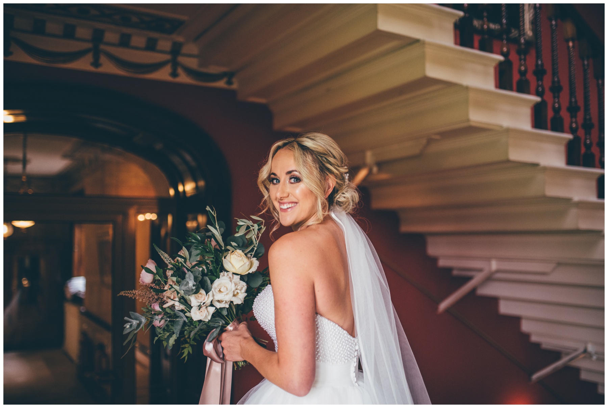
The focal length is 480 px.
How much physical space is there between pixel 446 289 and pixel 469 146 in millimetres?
2080

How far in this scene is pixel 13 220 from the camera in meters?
3.41

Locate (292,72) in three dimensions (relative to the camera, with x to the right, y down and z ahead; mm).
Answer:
(-70, -763, 2807)

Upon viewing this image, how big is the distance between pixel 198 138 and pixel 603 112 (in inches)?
105

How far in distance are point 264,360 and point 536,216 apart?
8.03 feet

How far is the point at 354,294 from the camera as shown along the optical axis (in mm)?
1687

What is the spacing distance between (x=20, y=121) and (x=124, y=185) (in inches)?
33.9

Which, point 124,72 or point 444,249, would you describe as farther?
point 444,249

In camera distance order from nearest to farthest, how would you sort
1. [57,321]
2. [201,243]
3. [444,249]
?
[201,243], [57,321], [444,249]

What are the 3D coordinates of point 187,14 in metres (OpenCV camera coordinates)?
(-0.74, -1.21, 3.07)

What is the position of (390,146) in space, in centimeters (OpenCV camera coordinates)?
(59, -40, 333)

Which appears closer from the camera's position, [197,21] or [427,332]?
[197,21]

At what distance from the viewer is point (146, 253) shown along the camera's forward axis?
385 cm

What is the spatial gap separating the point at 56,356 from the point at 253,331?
157 cm

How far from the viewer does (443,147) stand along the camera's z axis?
3.15 metres

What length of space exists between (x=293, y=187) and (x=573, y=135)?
223 cm

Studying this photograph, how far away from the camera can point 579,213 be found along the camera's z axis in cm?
304

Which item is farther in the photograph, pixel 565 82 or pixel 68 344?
pixel 565 82

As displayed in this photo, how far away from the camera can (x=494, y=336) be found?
4609mm

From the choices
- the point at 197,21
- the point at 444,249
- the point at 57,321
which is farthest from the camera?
the point at 444,249

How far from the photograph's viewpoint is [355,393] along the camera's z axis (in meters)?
1.68

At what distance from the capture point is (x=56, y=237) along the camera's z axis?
3594mm

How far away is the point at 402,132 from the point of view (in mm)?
2961
